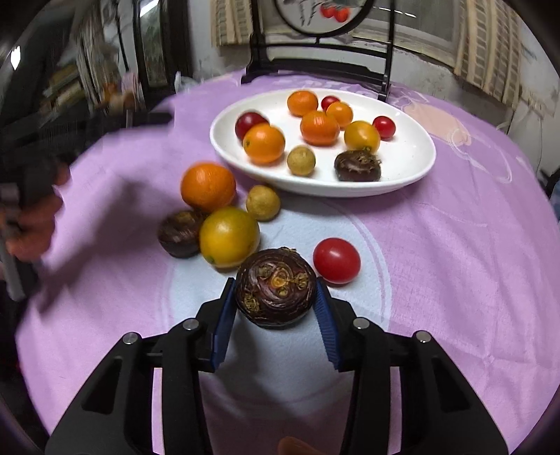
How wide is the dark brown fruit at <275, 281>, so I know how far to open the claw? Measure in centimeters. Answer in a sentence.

The dark brown fruit at <275, 281> is approximately 4.3 centimeters in width.

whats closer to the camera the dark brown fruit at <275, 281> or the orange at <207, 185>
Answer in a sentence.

Comparing the dark brown fruit at <275, 281> and the orange at <207, 185>, the smaller distance from the camera belongs to the dark brown fruit.

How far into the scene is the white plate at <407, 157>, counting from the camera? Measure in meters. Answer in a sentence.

The distance between the lens and the white plate at <407, 157> is 0.201 meters.

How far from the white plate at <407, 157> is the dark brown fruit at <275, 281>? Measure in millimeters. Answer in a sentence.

From the dark brown fruit at <275, 281> to the white plate at <407, 157> it is 205 millimeters.

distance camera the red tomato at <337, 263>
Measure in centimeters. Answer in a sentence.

In camera coordinates, the red tomato at <337, 263> has a depth of 11.7 centimeters.

